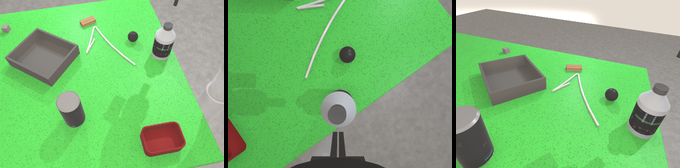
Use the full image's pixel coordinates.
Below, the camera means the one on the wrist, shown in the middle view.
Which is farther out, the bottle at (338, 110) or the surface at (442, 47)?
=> the surface at (442, 47)
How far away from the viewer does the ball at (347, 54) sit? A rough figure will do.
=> 29 cm
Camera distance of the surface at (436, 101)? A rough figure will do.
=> 117 cm
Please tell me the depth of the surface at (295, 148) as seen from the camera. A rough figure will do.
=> 34 cm
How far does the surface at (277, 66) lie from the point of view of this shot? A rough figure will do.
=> 34 cm
